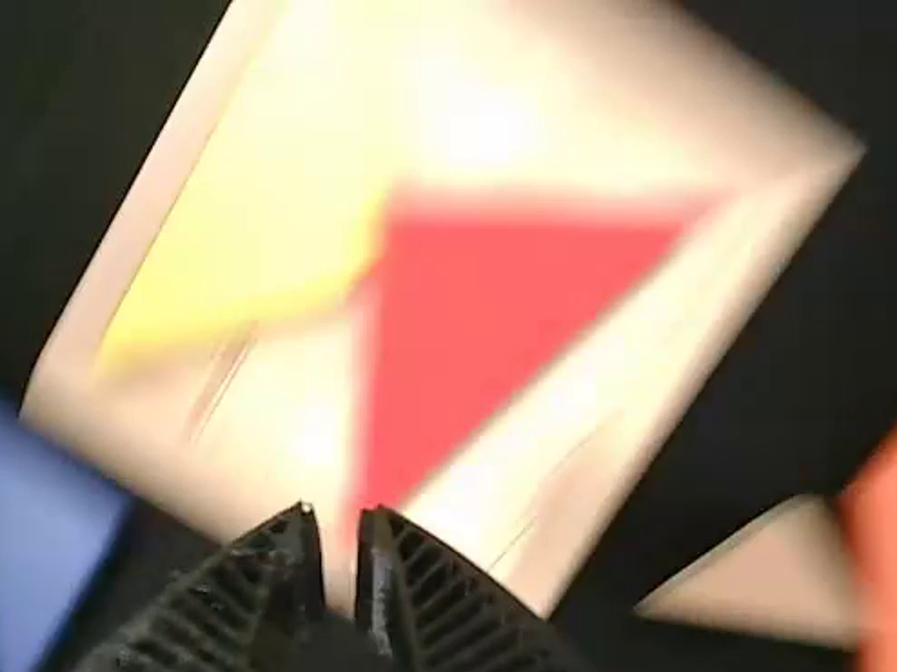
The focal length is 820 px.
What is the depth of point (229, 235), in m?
0.176
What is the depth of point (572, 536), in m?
0.178
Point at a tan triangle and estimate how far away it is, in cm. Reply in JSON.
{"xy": [765, 574], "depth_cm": 17.7}
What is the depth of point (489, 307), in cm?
17.7
